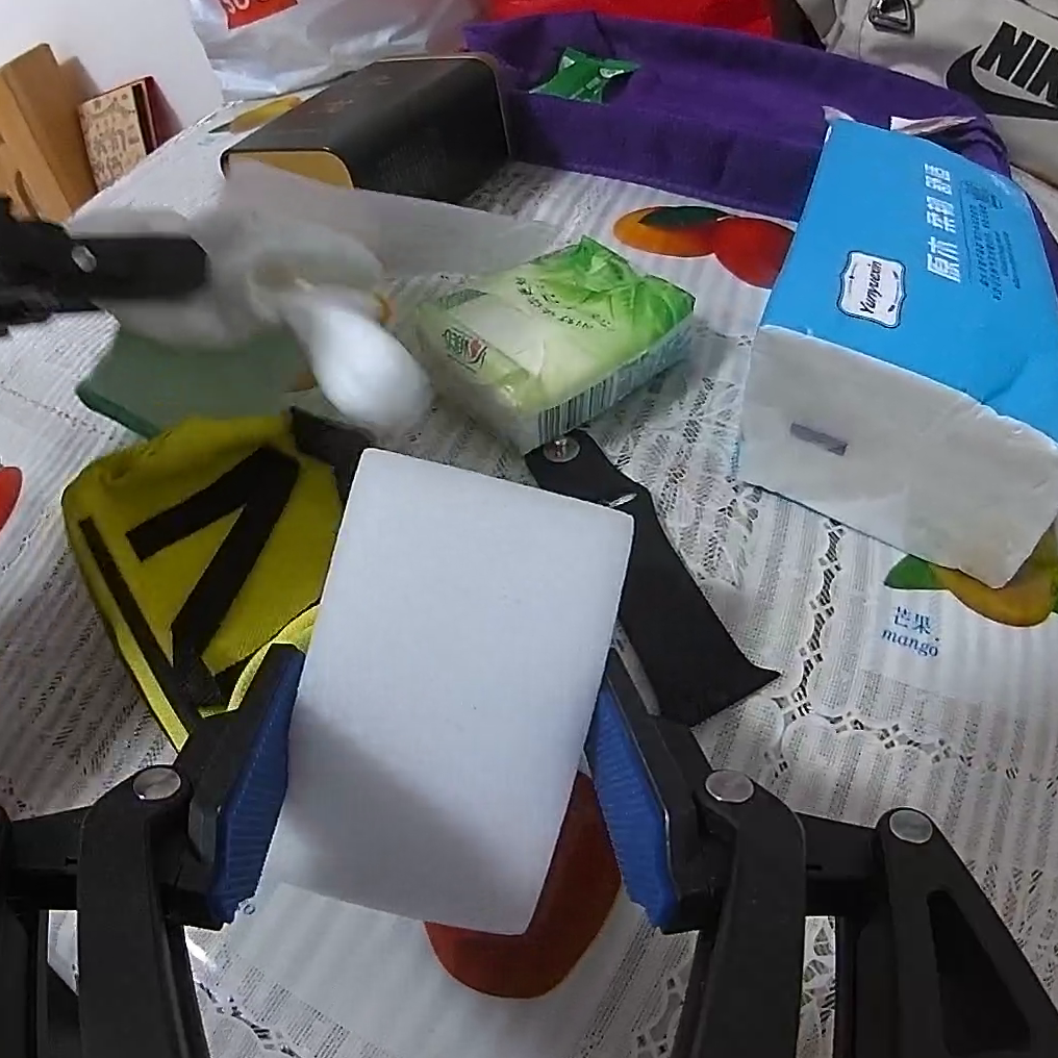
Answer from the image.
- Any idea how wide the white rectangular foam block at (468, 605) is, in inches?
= 1.9
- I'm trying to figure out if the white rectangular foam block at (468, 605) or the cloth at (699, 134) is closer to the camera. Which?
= white rectangular foam block
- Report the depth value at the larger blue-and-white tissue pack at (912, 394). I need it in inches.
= 4.3
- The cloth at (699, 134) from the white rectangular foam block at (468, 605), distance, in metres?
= 0.245
